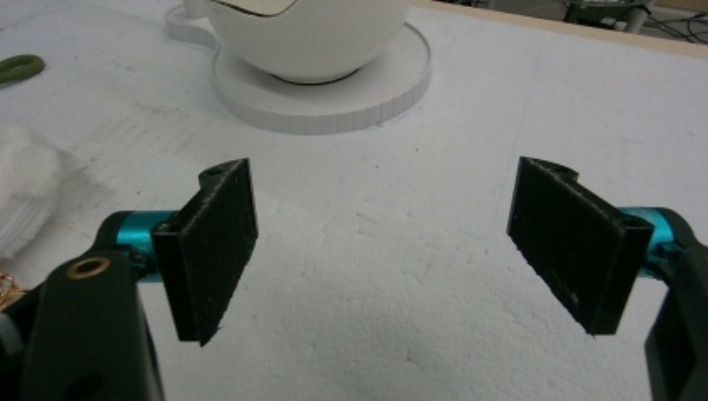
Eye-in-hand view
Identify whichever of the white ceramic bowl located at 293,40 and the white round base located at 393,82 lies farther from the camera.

The white round base

